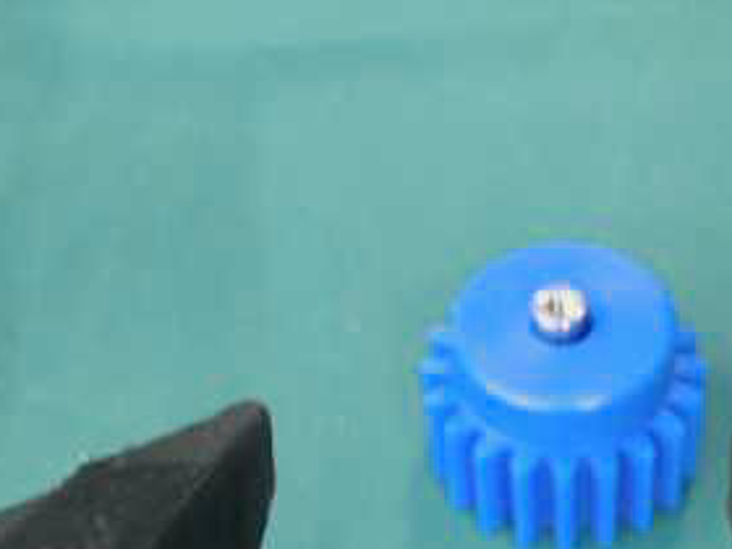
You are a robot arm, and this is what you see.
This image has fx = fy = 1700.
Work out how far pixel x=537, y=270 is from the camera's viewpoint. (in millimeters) 382 mm
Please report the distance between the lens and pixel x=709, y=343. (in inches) 16.5 in
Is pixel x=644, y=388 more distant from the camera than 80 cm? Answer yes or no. no
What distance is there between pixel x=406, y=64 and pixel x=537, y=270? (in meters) 0.134 m
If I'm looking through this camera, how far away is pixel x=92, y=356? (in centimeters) 43.4 cm
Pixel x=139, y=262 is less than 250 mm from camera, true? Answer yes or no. no
